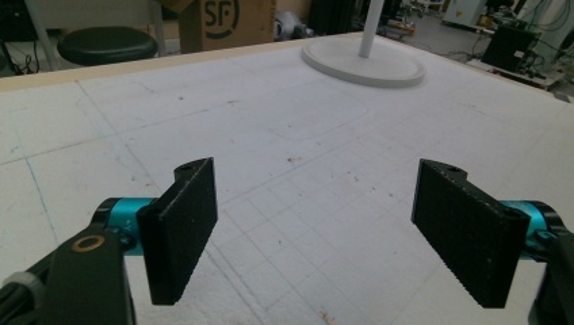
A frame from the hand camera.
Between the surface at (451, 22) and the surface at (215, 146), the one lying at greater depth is the surface at (451, 22).
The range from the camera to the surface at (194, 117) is thirty-one centimetres.
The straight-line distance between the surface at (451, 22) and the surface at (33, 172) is five hundred thirty-two centimetres.
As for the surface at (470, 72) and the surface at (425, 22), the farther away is the surface at (425, 22).
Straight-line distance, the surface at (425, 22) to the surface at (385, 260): five hundred twenty-three centimetres.
